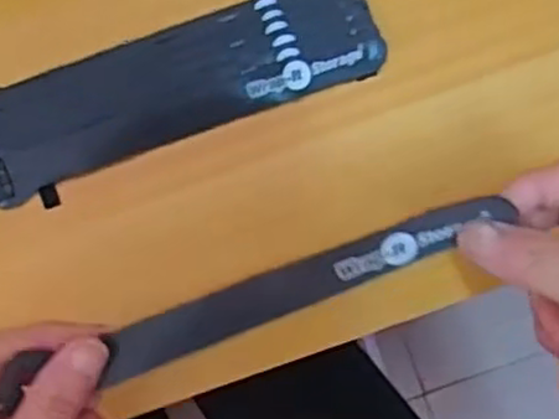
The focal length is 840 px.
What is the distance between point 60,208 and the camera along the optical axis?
395 millimetres

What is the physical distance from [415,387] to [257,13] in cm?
56.9

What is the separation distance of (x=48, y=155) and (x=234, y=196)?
0.303 feet

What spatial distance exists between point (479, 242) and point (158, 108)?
0.173m

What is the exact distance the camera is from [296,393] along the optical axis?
51.4 centimetres

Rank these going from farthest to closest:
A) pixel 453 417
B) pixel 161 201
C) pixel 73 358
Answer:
pixel 453 417 > pixel 161 201 > pixel 73 358

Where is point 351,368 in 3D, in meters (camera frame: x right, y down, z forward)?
(0.043, 0.097, 0.510)

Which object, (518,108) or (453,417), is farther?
(453,417)

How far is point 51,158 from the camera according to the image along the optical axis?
39.7 centimetres

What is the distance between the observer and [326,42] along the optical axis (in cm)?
40.5

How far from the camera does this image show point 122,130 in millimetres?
403

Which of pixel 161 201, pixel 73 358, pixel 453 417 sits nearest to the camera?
pixel 73 358

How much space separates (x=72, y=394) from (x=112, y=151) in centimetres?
14.3

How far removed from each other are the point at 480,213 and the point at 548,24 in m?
0.157

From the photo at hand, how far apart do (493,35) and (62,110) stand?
0.212 meters

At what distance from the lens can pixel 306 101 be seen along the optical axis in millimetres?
401

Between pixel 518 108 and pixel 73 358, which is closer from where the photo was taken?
pixel 73 358

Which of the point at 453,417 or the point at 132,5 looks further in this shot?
the point at 453,417

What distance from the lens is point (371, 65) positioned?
16.01 inches

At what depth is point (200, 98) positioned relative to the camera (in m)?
0.404

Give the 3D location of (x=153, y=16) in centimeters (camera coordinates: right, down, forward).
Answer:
(-6.5, -9.8, 43.0)

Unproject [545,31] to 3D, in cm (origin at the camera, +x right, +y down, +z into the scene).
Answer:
(12.8, -8.5, 42.6)

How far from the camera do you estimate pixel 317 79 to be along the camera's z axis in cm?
40.2
